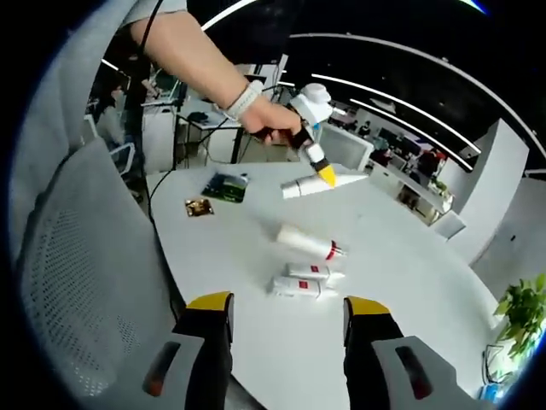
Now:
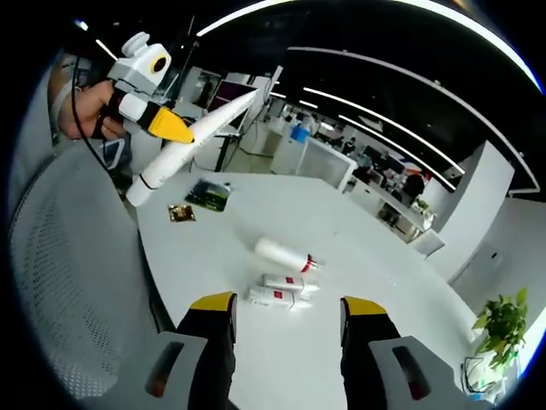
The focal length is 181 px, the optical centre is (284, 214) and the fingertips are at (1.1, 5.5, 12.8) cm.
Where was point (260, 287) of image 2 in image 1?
[284, 277]
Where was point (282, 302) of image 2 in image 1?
[308, 293]
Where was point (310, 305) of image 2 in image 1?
[336, 294]
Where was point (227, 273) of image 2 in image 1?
[248, 265]
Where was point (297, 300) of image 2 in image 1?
[323, 289]
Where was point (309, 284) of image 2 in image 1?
[334, 271]
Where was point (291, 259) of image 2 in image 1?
[315, 247]
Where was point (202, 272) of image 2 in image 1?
[223, 265]
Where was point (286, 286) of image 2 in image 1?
[311, 275]
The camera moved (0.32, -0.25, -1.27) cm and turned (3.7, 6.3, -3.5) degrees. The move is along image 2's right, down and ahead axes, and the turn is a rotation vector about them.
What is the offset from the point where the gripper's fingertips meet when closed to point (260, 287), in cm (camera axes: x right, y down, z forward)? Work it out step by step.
Match in image 1: (284, 277)
Lens distortion: small
Corrected for the turn = (284, 277) rotated by (-3.7, -6.3, 3.5) degrees = (259, 290)
Disparity in y = 290 − 287 = 3 px, too small to triangulate
Depth ≈ 29.0 cm
Right of the camera ≈ -4.1 cm
Down from the camera ≈ 12.5 cm
Offset = (right, down, depth) − fingertips = (-4.1, 12.5, 29.0) − (1.1, 5.5, 12.8) = (-5.2, 7.0, 16.2) cm
Between the fingers? no
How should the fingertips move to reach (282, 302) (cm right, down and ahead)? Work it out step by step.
Match in image 1: (308, 293)
Lens distortion: small
Corrected for the turn = (308, 293) rotated by (-3.7, -6.3, 3.5) degrees = (283, 307)
Disparity in y = 307 − 302 = 5 px, too small to triangulate
Depth ≈ 28.0 cm
Right of the camera ≈ -0.3 cm
Down from the camera ≈ 15.0 cm
Offset = (right, down, depth) − fingertips = (-0.3, 15.0, 28.0) − (1.1, 5.5, 12.8) = (-1.4, 9.5, 15.2) cm
Between the fingers? no
